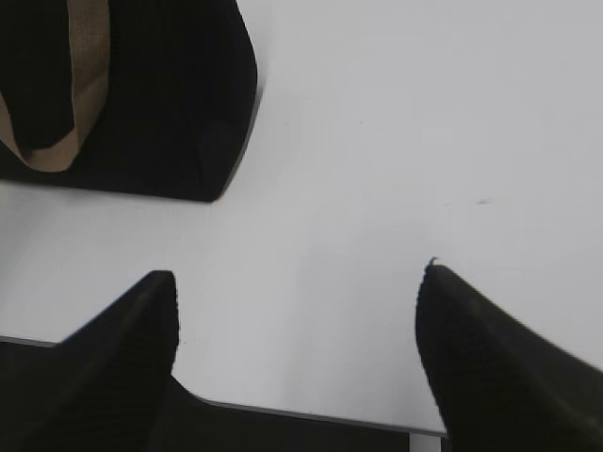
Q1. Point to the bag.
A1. (141, 93)

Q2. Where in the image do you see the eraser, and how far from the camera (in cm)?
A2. I can't spot any eraser.

